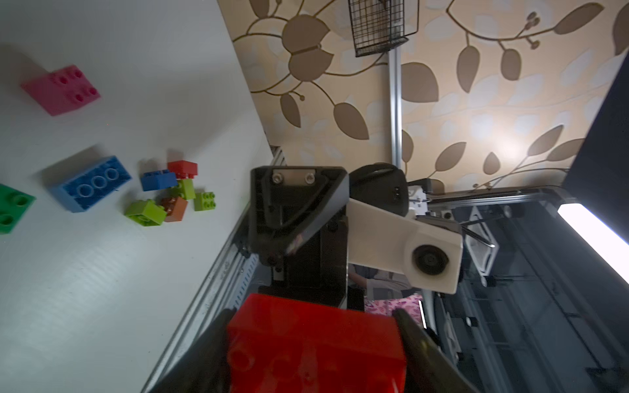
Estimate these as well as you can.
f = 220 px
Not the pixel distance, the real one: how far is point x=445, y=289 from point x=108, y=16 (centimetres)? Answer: 48.2 centimetres
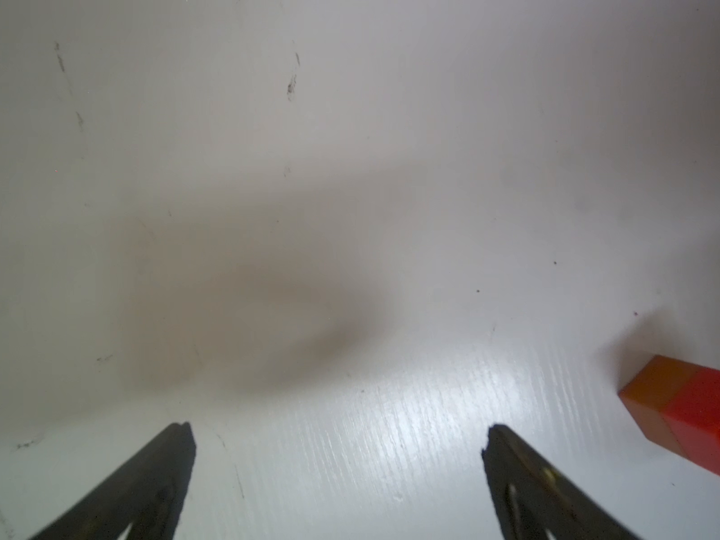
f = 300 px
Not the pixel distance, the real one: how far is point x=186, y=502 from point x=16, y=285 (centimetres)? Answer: 11.4 centimetres
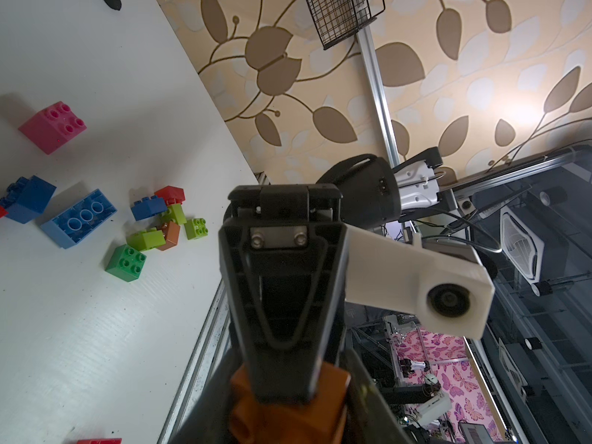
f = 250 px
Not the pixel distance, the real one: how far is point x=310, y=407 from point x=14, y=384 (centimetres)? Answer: 28.8 centimetres
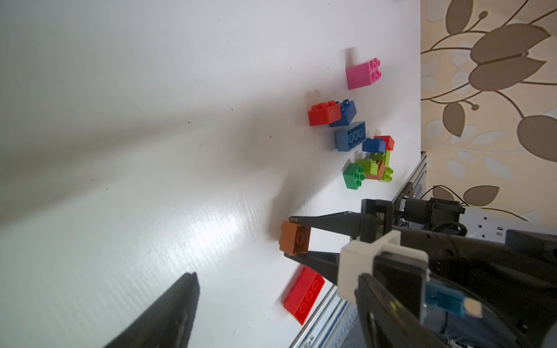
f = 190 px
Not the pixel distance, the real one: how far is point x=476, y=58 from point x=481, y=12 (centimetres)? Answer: 10.7 centimetres
